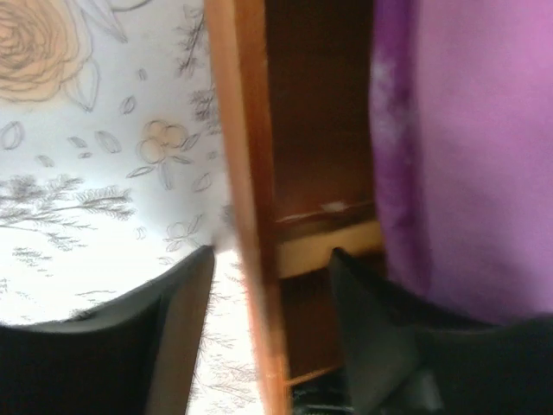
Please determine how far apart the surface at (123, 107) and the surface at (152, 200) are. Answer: Roughly 36 mm
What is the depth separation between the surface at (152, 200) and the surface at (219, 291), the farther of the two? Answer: Roughly 37 mm
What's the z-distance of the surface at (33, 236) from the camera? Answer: Roughly 125 mm
